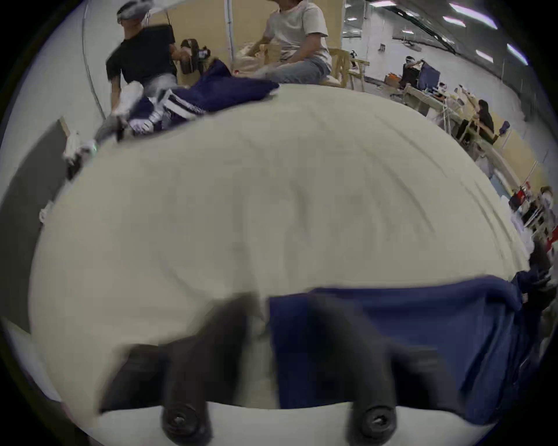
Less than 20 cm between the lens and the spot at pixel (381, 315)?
yes
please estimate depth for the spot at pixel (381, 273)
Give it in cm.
12.3 cm
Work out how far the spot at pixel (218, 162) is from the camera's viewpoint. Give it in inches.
8.3 in
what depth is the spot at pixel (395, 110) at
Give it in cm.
41.9 cm
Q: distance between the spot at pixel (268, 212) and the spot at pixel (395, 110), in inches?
26.1 in
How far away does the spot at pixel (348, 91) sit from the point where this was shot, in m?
0.497 m
